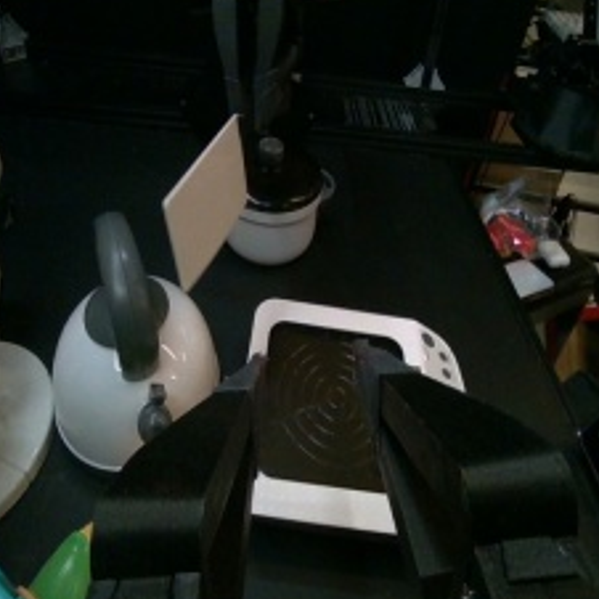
What's the z-distance of the surface at <41, 218> from the camera in metres? Round it. Digits only.
=> 0.48
Okay, how far behind the surface at <483, 483> does the surface at <353, 152> sit in metres? Round it. Digits only.
=> 0.58
which of the surface at <335, 449> and the surface at <327, 284> does the camera see from farther away
=> surface at <327, 284>
Is the surface at <223, 581> set back farther from the camera than the surface at <83, 178>?
=> No
